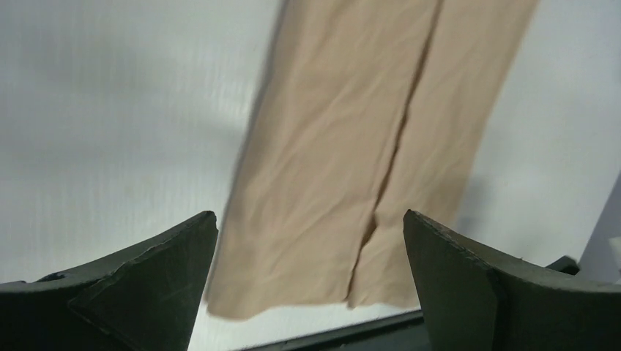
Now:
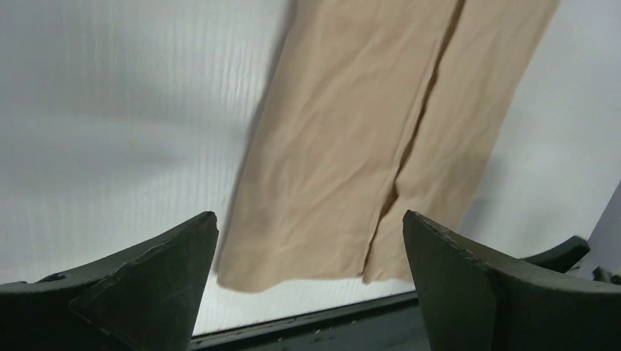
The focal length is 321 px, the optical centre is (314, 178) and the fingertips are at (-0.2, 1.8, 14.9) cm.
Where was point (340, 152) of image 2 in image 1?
[318, 189]
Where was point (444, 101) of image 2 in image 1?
[416, 139]
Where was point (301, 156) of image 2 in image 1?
[282, 194]
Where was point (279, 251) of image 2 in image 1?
[264, 281]
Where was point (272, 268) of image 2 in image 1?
[258, 297]
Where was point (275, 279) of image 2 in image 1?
[262, 306]
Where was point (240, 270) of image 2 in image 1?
[227, 300]
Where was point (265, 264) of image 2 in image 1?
[251, 293]
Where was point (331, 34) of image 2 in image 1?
[304, 88]
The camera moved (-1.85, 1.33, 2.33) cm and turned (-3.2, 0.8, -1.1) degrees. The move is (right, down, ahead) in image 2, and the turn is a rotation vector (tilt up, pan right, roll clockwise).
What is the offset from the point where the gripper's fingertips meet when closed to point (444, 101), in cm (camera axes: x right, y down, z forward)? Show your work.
In image 1: (416, 139)
Lens distortion: small
Without the rotation = (416, 139) rotated by (3.2, -0.8, 1.1) degrees = (413, 123)
Disparity in x = 413 − 444 = -31 px
Pixels from centre = 413 − 314 = 99 px
Depth = (focal length × move right − pixels from centre × move ahead) / disparity = (321 × (-1.85) − 99 × 2.33) / (-31) = (-593.85 − 230.67) / (-31) = -824.52 / (-31) = 26.6 cm
Right of the camera = (x − centre x) × depth / focal length = (444 − 314) × 26.6 / 321 = 10.8 cm
Down from the camera = (y − centre y) × depth / focal length = (101 − 178) × 26.6 / 321 = -6.4 cm
From the fingertips = (right, down, depth) − fingertips = (10.8, -6.4, 26.6) − (-0.2, 1.8, 14.9) = (11.0, -8.2, 11.7) cm
Between the fingers? no
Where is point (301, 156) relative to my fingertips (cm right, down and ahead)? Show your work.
In image 1: (282, 194)
Lens distortion: small
Without the rotation = (282, 194) rotated by (3.2, -0.8, 1.1) degrees = (277, 175)
Disparity in x = 277 − 301 = -24 px
Pixels from centre = 277 − 314 = -37 px
Depth = (focal length × move right − pixels from centre × move ahead) / disparity = (321 × (-1.85) − (-37) × 2.33) / (-24) = (-593.85 − (-86.21)) / (-24) = -507.64 / (-24) = 21.2 cm
Right of the camera = (x − centre x) × depth / focal length = (301 − 314) × 21.2 / 321 = -0.9 cm
Down from the camera = (y − centre y) × depth / focal length = (156 − 178) × 21.2 / 321 = -1.5 cm
From the fingertips = (right, down, depth) − fingertips = (-0.9, -1.5, 21.2) − (-0.2, 1.8, 14.9) = (-0.7, -3.3, 6.3) cm
Between the fingers? no
